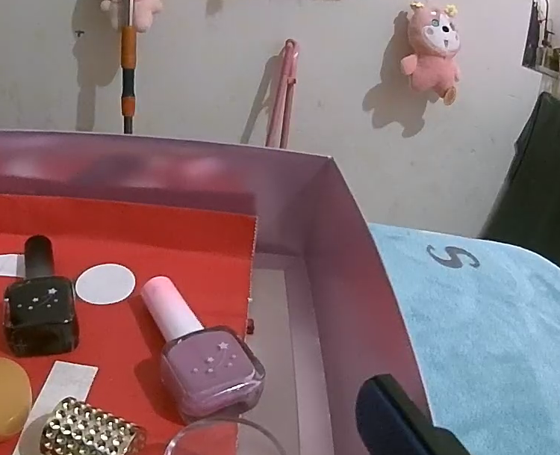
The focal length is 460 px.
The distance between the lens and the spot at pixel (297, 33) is 42 inches.
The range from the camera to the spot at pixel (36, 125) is 44 inches.
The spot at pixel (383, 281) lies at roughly 6 inches from the camera.
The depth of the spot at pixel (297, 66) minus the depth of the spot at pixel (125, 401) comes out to 37 inches.
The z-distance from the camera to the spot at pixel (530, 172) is 48 inches.
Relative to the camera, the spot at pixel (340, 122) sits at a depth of 48 inches.
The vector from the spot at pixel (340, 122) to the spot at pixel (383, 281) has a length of 43 inches.
